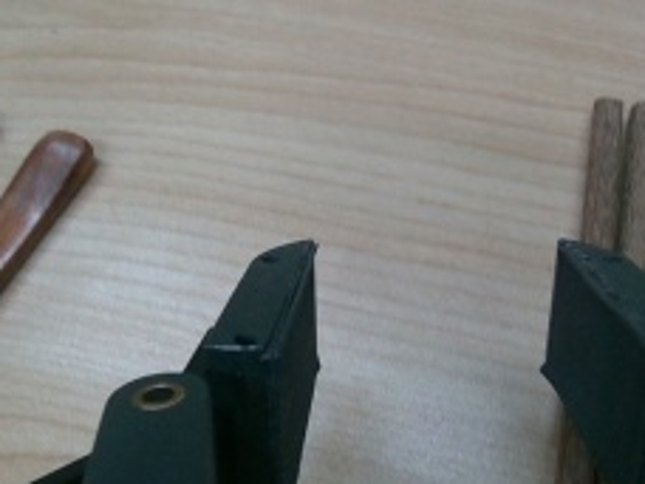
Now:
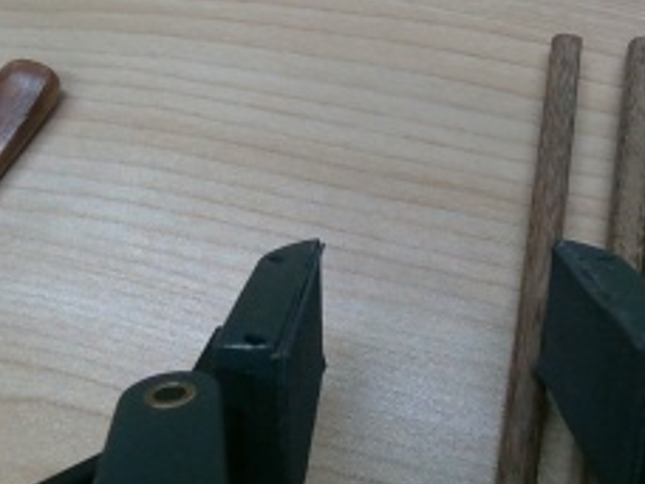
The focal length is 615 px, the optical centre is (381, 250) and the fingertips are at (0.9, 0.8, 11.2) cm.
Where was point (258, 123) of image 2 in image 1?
[279, 187]
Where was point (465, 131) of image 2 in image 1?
[475, 194]
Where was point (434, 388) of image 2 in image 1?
[449, 446]
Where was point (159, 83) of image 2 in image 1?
[186, 150]
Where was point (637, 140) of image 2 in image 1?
[641, 202]
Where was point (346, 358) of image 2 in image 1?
[362, 416]
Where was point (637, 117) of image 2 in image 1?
[641, 180]
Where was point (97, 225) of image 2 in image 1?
[127, 287]
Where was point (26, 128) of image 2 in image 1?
[62, 195]
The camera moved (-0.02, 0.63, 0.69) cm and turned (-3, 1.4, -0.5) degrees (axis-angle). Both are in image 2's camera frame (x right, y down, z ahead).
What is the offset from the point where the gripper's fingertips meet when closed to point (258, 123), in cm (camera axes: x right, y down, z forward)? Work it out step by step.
Same point in image 1: (279, 187)
Lens distortion: small
Without the rotation = (279, 187) rotated by (3, -1.4, 0.5) degrees = (263, 153)
Shift in y = 153 - 123 = 30 px
Pixels from centre = 153 - 250 = -97 px
Depth = (focal length × move down - pixels from centre × move ahead) / shift = (615 × 0.63 - (-97) × 0.69) / 30 = (387.45 - (-66.93)) / 30 = 454.38 / 30 = 15.1 cm
Right of the camera = (x - centre x) × depth / focal length = (258 - 381) × 15.1 / 615 = -3.0 cm
Down from the camera = (y - centre y) × depth / focal length = (123 - 250) × 15.1 / 615 = -3.1 cm
Offset = (right, down, depth) - fingertips = (-3.0, -3.1, 15.1) - (0.9, 0.8, 11.2) = (-3.9, -3.9, 3.9) cm
Between the fingers? no
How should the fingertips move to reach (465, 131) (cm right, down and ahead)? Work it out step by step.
Same point in image 1: (475, 194)
Lens distortion: small
Without the rotation = (475, 194) rotated by (3, -1.4, 0.5) degrees = (461, 162)
Shift in y = 162 - 131 = 31 px
Pixels from centre = 162 - 250 = -88 px
Depth = (focal length × move down - pixels from centre × move ahead) / shift = (615 × 0.63 - (-88) × 0.69) / 31 = (387.45 - (-60.72)) / 31 = 448.17 / 31 = 14.5 cm
Right of the camera = (x - centre x) × depth / focal length = (465 - 381) × 14.5 / 615 = 2.0 cm
Down from the camera = (y - centre y) × depth / focal length = (131 - 250) × 14.5 / 615 = -2.8 cm
Offset = (right, down, depth) - fingertips = (2.0, -2.8, 14.5) - (0.9, 0.8, 11.2) = (1.1, -3.6, 3.3) cm
Between the fingers? no
